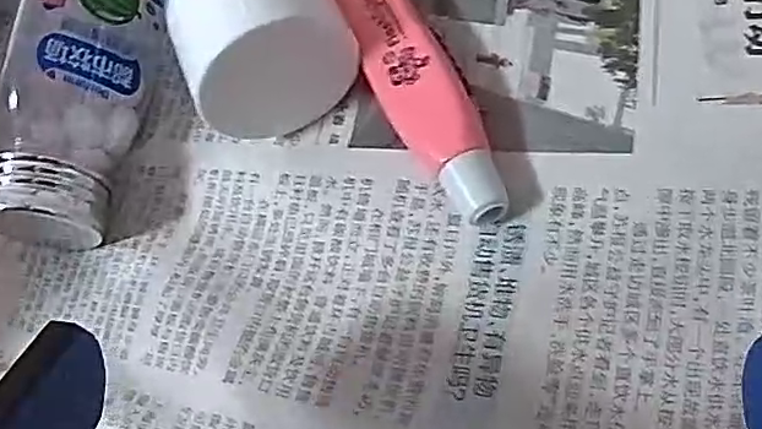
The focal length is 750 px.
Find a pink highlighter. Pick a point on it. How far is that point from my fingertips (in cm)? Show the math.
Where the fingertips would meet: pixel (431, 322), depth: about 12.9 cm
Pink highlighter: pixel (411, 74), depth: about 14.6 cm
Ahead = object depth - fingertip depth = 14.6 - 12.9 = 1.7 cm
Right of the fingertips: about -0.4 cm
Down from the fingertips: about -4.4 cm
Straight-line distance = sqrt(ahead^2 + right^2 + down^2) = sqrt(1.7^2 + (-0.4)^2 + (-4.4)^2) = 4.7 cm
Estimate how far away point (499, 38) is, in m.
0.156
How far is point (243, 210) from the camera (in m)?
0.161
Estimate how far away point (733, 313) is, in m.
0.115
